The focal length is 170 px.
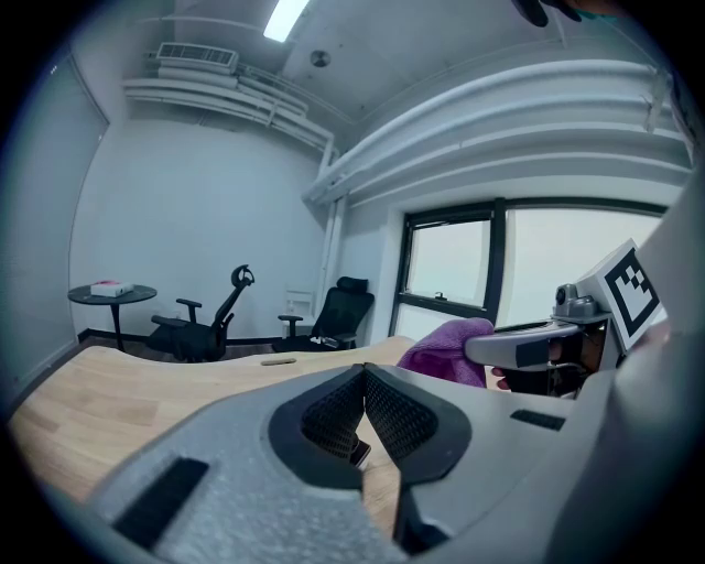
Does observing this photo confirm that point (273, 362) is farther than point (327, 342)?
No

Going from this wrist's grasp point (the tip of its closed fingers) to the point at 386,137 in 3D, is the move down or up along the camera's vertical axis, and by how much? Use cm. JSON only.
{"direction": "up", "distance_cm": 102.1}

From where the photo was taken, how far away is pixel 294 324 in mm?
1349

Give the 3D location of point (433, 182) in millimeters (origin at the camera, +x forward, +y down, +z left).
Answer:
(1176, -813, -608)

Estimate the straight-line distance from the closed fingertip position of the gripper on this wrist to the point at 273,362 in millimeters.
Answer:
497

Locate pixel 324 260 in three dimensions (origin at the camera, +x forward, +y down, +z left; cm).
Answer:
(194.3, -25.4, 40.6)

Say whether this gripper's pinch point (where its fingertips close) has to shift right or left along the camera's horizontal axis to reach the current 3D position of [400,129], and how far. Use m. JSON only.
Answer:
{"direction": "right", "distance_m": 0.254}

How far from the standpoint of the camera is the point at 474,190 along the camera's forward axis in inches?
38.48

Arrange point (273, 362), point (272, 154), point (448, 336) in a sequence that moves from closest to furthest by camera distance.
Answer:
1. point (448, 336)
2. point (273, 362)
3. point (272, 154)

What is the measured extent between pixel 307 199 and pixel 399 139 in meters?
1.484

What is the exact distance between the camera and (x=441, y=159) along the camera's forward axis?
1.027 metres

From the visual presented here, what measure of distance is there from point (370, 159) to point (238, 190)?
1.465 meters

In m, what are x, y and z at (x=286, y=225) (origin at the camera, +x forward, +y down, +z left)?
(1.915, -0.703, 0.888)

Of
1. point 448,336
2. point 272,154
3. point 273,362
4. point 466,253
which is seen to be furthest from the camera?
point 272,154

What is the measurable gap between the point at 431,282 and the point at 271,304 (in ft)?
5.897

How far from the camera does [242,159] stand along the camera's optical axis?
144.5cm

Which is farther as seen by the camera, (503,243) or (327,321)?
(327,321)

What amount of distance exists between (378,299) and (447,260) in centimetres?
71.3

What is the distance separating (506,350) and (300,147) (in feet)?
8.974

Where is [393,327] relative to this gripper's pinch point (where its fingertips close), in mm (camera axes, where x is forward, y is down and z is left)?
(1573, 425, -357)

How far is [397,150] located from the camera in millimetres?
1017

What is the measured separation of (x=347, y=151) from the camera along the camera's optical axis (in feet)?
6.387

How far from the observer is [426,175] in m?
1.209

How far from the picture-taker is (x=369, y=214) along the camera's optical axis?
5.718 feet

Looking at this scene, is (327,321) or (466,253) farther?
(327,321)

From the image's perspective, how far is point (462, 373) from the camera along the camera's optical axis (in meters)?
0.137

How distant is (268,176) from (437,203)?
1.912 metres
